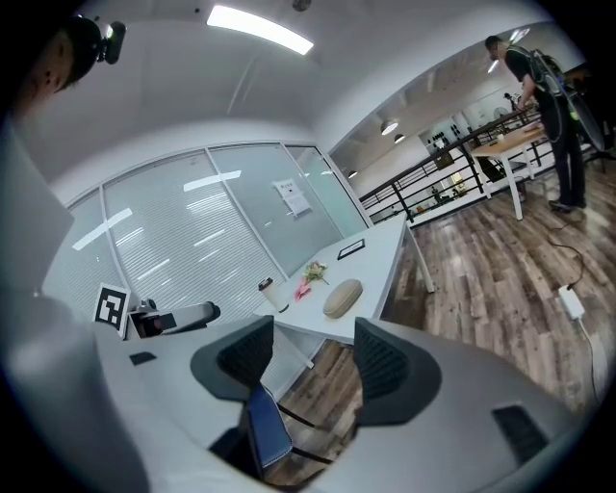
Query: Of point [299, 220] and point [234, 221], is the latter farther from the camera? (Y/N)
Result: N
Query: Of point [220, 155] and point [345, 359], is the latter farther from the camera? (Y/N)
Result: N
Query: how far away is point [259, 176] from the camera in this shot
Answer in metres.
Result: 1.5 metres
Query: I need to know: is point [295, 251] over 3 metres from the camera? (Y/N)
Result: N
